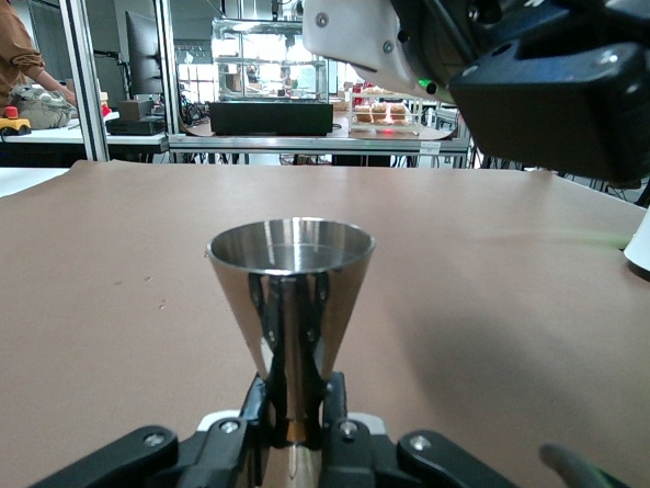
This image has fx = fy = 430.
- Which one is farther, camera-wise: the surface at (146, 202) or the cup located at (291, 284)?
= surface at (146, 202)
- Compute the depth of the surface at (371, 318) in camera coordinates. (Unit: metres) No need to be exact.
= 0.40
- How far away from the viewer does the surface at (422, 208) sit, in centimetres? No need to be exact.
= 76
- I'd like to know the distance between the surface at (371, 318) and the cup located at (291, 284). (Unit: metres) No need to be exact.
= 0.31
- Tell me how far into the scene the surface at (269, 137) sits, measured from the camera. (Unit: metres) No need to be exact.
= 1.65
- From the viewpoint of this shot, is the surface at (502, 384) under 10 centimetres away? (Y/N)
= N
